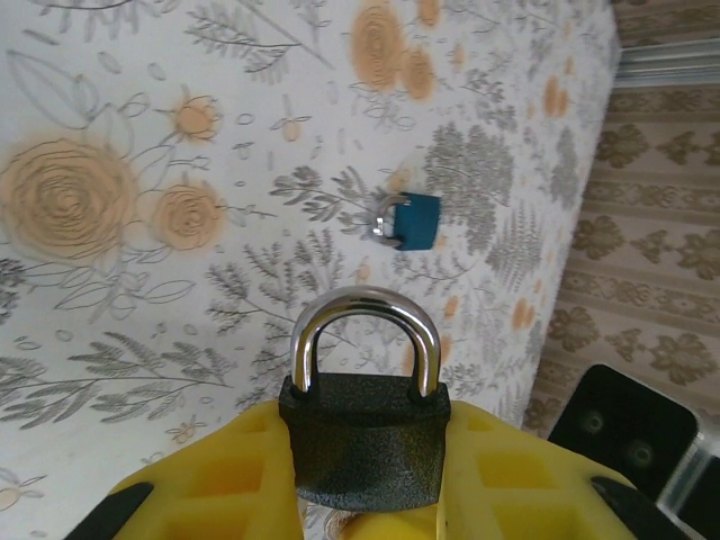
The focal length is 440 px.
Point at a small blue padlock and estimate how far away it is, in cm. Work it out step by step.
Position in the image: (416, 210)
Edges: (403, 250), (410, 193)
Size in pixels = √((410 − 403)² + (250 − 193)²) = 57 px
True size ≈ 3.6 cm
Depth = focal length × true size / size in pixels = 440 × 3.6 / 57 = 27.8 cm
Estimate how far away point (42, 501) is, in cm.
15.7
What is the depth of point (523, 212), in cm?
45.7
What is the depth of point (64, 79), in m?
0.136
